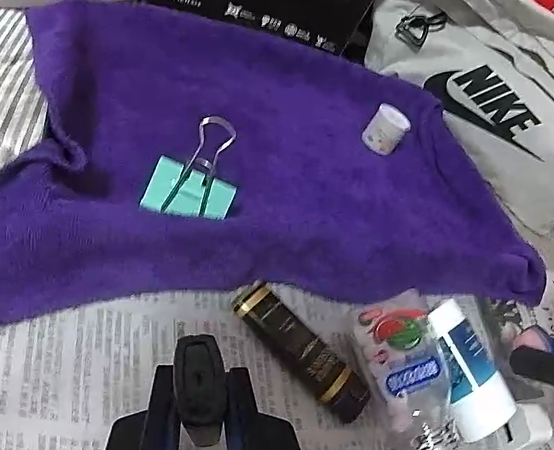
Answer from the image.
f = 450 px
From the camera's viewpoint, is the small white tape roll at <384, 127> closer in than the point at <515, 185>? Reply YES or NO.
YES
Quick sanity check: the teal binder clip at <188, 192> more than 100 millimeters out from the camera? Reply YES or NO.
YES
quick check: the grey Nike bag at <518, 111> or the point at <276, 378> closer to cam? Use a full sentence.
Between the grey Nike bag at <518, 111> and the point at <276, 378>, the one that comes first in depth is the point at <276, 378>.
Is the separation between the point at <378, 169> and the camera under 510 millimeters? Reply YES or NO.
YES
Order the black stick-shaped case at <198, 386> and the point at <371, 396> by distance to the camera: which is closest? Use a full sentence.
Comparing the black stick-shaped case at <198, 386> with the point at <371, 396>, the nearer to the camera is the black stick-shaped case at <198, 386>.
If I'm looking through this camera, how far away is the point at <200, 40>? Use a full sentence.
The range from the camera to the point at <200, 40> is 314 millimeters.
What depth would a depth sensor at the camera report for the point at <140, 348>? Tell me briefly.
The point at <140, 348> sits 171 millimeters from the camera.
